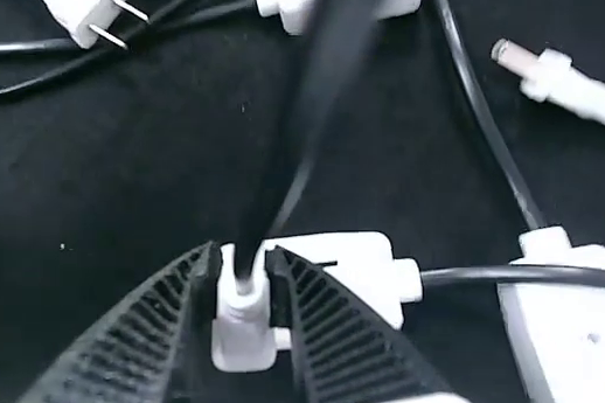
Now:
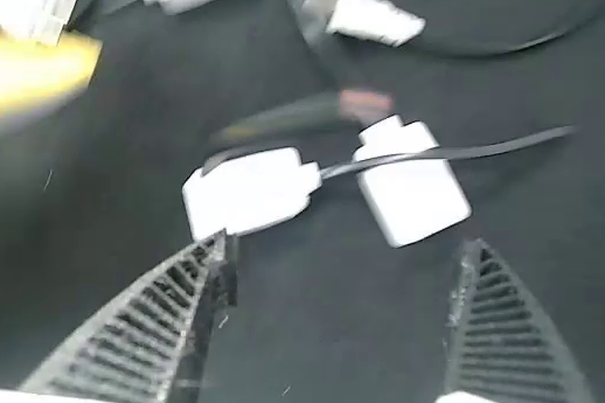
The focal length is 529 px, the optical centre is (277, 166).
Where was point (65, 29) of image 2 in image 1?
[146, 30]
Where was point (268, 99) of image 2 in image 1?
[402, 182]
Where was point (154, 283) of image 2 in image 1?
on the gripper
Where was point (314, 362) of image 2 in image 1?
out of view
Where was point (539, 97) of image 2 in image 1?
out of view
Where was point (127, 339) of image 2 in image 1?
on the gripper
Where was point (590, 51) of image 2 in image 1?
out of view
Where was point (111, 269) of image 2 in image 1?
out of view
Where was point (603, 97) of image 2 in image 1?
out of view
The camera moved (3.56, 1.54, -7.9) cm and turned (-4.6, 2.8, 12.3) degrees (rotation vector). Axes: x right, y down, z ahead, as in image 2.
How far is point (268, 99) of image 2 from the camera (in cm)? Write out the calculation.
Match in image 1: (402, 182)
Lens distortion: small
Without the rotation = (402, 182) rotated by (4.6, -2.8, -12.3) degrees = (371, 116)
Shift in x = 371 − 268 = 103 px
Pixels from centre = 371 − 277 = 94 px
Depth = (focal length × move right − pixels from centre × move ahead) ÷ shift = (529 × 3.56 − 94 × (-7.9)) ÷ 103 = (1883.24 − (-742.6)) ÷ 103 = 2625.84 ÷ 103 = 25.5 cm
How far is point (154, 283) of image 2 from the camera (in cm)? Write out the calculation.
Match in image 1: it moves with the camera, so can't triangulate
Depth ≈ 10.7 cm
